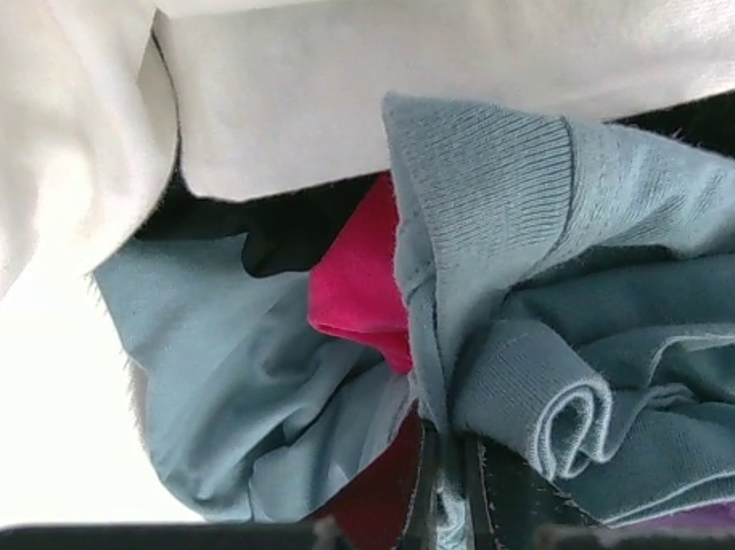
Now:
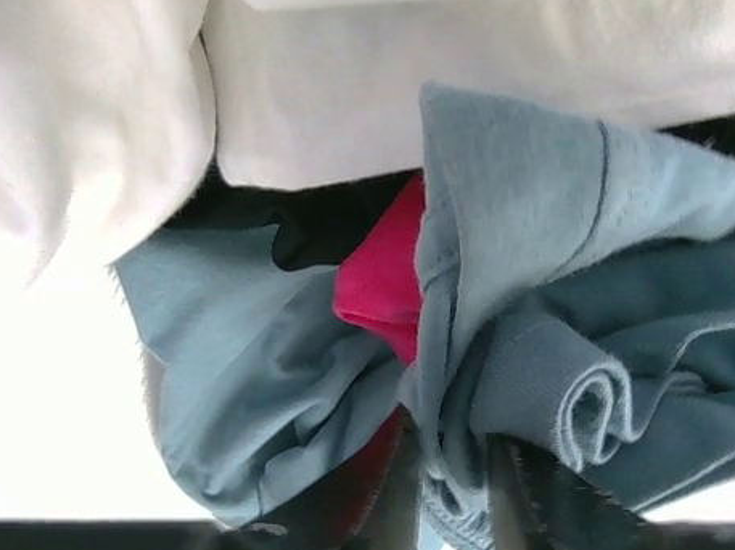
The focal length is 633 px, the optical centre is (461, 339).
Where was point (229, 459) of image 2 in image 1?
[218, 463]
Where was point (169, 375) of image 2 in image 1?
[153, 382]
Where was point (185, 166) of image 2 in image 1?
[143, 179]
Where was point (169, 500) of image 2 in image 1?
[161, 505]
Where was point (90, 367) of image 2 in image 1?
[78, 377]
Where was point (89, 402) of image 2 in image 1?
[78, 411]
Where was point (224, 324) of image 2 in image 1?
[205, 330]
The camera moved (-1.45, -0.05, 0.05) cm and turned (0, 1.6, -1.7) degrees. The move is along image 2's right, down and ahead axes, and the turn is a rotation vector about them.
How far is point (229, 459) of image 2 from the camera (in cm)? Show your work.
Same point in image 1: (218, 463)
Lens distortion: small
With the camera's turn undone = (218, 463) rotated by (0, -1.6, 1.7) degrees = (194, 457)
Shift in x = 194 − 229 = -35 px
Pixels from centre = 194 − 461 = -267 px
Depth = (focal length × move right − pixels from centre × move ahead) / shift = (633 × (-1.45) − (-267) × 0.05) / (-35) = (-917.85 − (-13.35)) / (-35) = -904.5 / (-35) = 25.8 cm
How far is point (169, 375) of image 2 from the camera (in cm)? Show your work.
Same point in image 1: (153, 382)
Lens distortion: small
With the camera's turn undone = (153, 382) rotated by (0, -1.6, 1.7) degrees = (130, 373)
Shift in x = 130 − 169 = -39 px
Pixels from centre = 130 − 461 = -331 px
Depth = (focal length × move right − pixels from centre × move ahead) / shift = (633 × (-1.45) − (-331) × 0.05) / (-39) = (-917.85 − (-16.55)) / (-39) = -901.3 / (-39) = 23.1 cm
